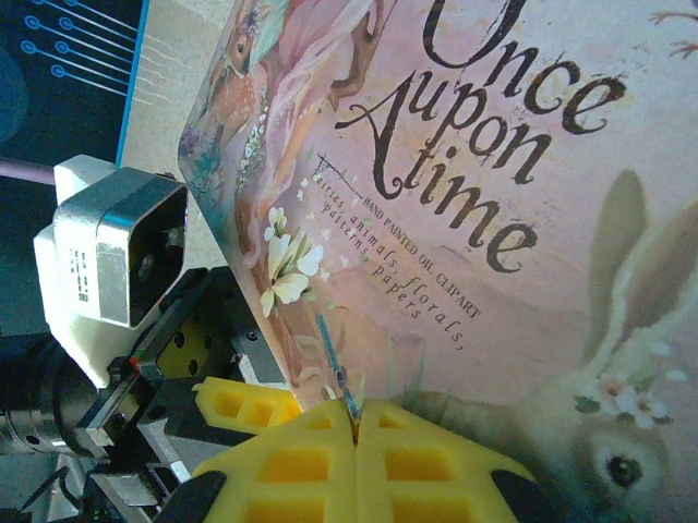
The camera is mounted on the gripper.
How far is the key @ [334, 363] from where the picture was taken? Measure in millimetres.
115 mm
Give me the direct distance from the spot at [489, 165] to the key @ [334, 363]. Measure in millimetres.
63 mm
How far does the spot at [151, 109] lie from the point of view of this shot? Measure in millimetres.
573 mm
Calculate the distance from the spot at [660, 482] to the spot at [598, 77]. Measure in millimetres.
66 mm
